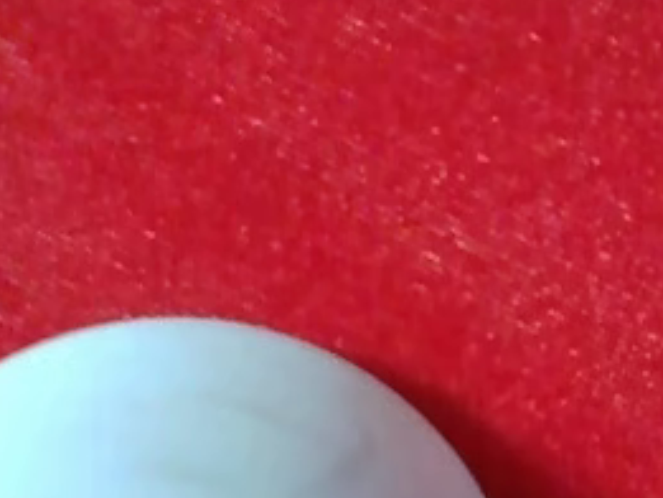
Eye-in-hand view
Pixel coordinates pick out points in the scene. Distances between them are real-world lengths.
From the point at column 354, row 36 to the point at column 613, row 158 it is 31 mm.
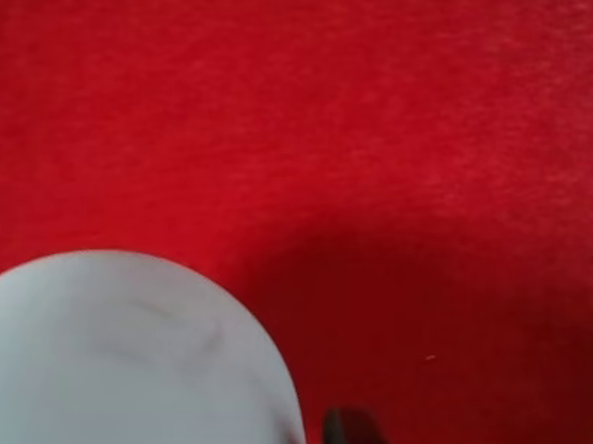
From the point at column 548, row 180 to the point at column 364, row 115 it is 51 mm.
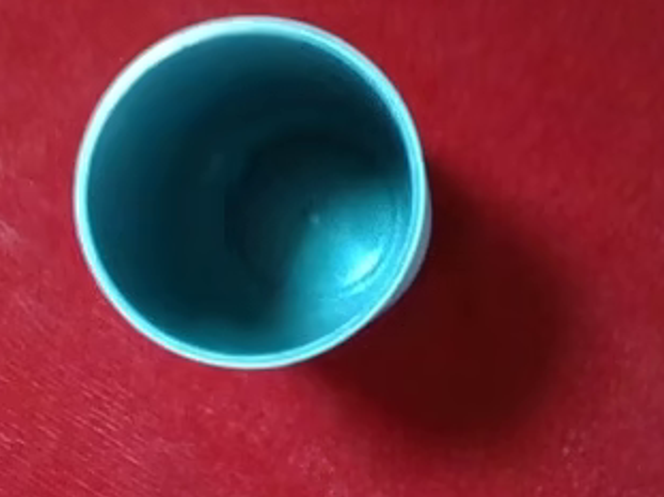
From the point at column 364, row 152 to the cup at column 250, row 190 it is 34 mm.
